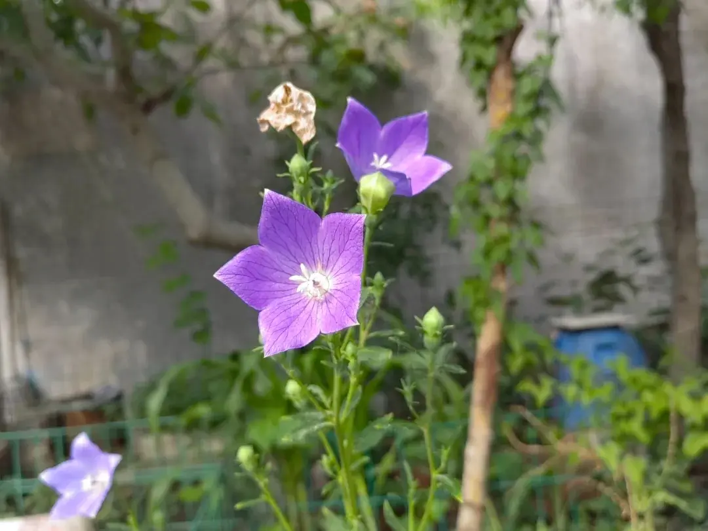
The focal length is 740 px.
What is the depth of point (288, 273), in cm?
29.2
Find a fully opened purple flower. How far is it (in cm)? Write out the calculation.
Pixel: (299, 273)
Edges: (277, 353), (314, 212)
Size in the image = sqrt((314 - 277)^2 + (353 - 212)^2) = 146 px
Real size ≈ 5.5 cm
Distance = focal length * real size / size in the image = 740 * 5.5 / 146 = 27.9 cm
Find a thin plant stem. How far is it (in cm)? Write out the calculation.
Pixel: (341, 443)
Edges: (336, 350), (349, 518)
Size in the image = sqrt((349 - 336)^2 + (518 - 350)^2) = 169 px
Real size ≈ 7.2 cm
Distance = focal length * real size / size in the image = 740 * 7.2 / 169 = 31.5 cm
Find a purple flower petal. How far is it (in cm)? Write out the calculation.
Pixel: (257, 276)
Edges: (217, 271), (297, 284)
Size in the image = sqrt((297 - 217)^2 + (284 - 271)^2) = 81 px
Real size ≈ 3.1 cm
Distance = focal length * real size / size in the image = 740 * 3.1 / 81 = 28.3 cm
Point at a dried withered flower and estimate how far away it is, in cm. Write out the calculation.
Pixel: (290, 112)
Edges: (267, 99), (314, 126)
Size in the image = sqrt((314 - 267)^2 + (126 - 99)^2) = 54 px
Real size ≈ 2.2 cm
Distance = focal length * real size / size in the image = 740 * 2.2 / 54 = 30.1 cm
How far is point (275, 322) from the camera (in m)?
0.278
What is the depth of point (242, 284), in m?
0.276
